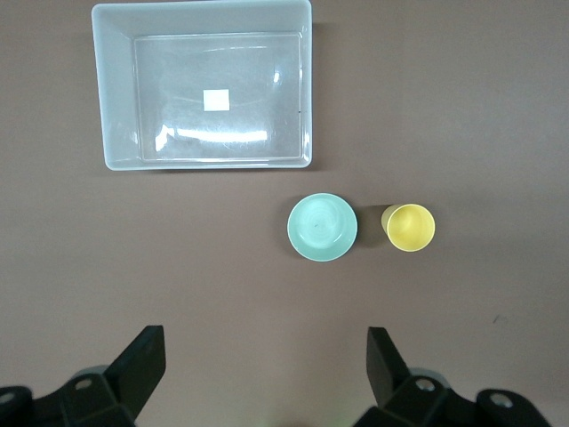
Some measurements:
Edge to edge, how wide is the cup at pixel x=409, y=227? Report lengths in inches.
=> approx. 3.2 in
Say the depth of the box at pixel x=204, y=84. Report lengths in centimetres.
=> approx. 60.4 cm
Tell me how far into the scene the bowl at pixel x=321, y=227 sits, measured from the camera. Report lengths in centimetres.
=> approx. 62.6 cm
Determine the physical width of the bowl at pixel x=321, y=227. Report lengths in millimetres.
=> approx. 122 mm
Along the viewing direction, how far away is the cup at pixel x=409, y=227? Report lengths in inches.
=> approx. 23.6 in
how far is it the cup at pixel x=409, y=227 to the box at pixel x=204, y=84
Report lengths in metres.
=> approx. 0.437 m
